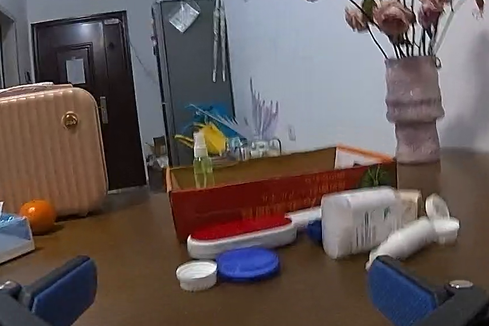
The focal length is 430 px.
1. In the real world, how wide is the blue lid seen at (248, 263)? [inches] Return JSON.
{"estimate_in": 2.5}
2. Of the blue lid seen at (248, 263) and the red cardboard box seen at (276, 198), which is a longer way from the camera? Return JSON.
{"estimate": "red cardboard box"}
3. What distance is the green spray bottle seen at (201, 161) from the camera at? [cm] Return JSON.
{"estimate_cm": 72.6}
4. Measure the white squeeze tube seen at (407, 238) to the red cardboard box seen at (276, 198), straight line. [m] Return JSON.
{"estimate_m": 0.202}
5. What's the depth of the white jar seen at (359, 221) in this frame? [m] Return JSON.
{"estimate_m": 0.431}
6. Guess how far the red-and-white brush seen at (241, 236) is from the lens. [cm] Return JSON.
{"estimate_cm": 48.0}
